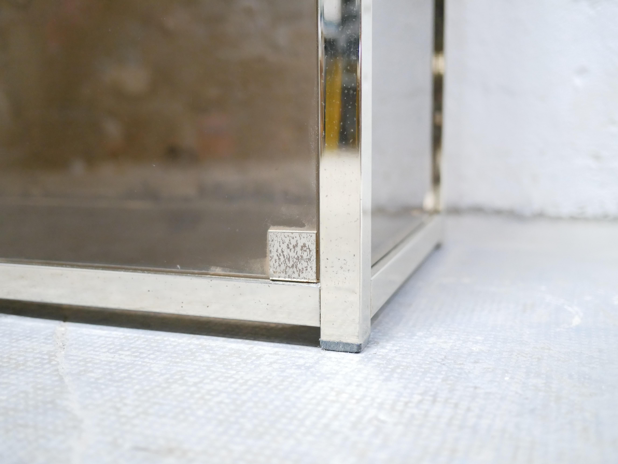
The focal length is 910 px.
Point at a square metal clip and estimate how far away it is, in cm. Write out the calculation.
Location: (292, 254)
Endpoints: (280, 227), (303, 281)
Span in pixels = sqrt((303 - 280)^2 + (281 - 227)^2) = 59 px
True span: about 2.7 cm
Depth = focal length * true span / span in pixels = 910 * 2.7 / 59 = 41.6 cm
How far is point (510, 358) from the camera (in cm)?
40.5
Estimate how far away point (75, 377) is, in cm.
39.0
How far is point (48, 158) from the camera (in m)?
0.450
